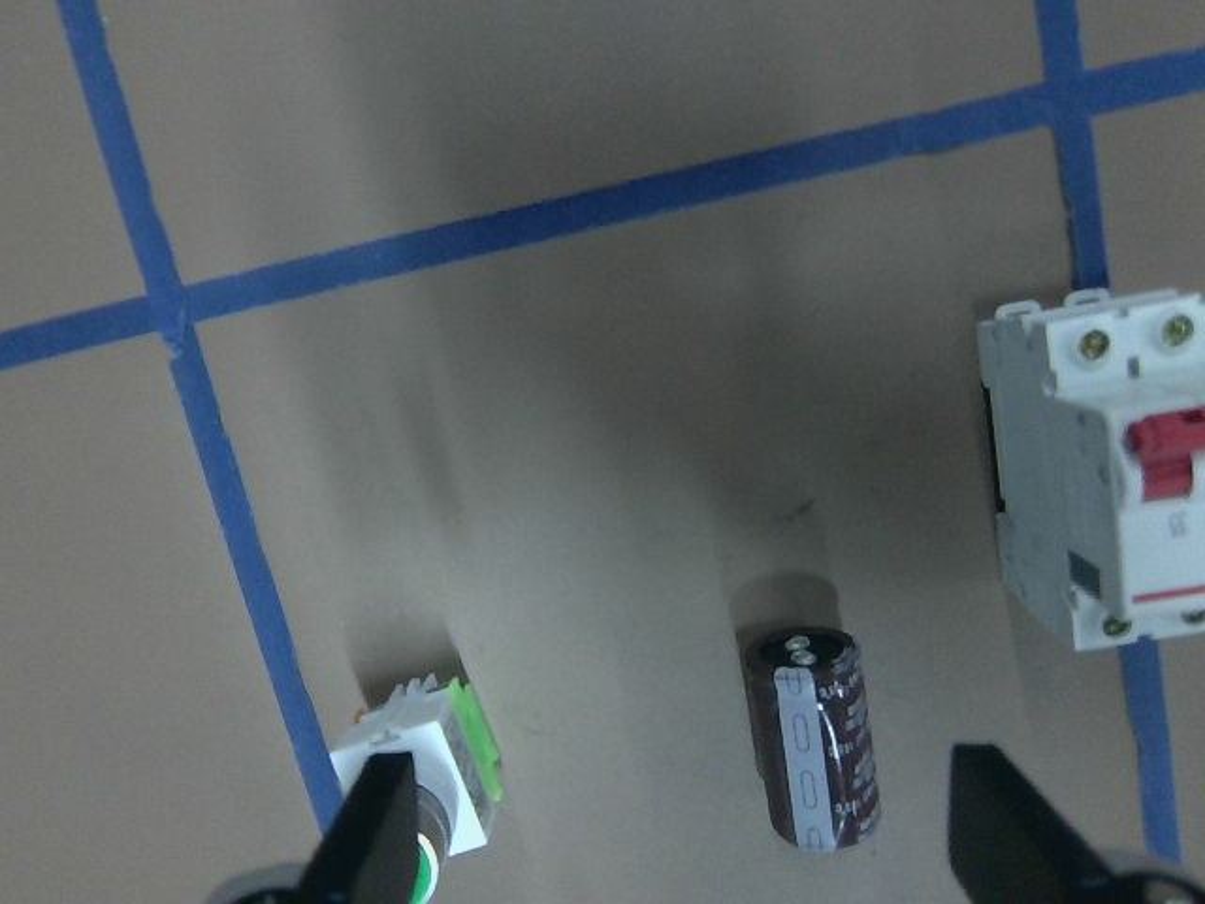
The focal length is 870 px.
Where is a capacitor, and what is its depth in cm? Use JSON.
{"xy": [810, 714], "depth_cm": 21.5}
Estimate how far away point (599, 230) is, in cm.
22.3
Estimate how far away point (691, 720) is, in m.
0.248
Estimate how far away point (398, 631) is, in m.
0.245
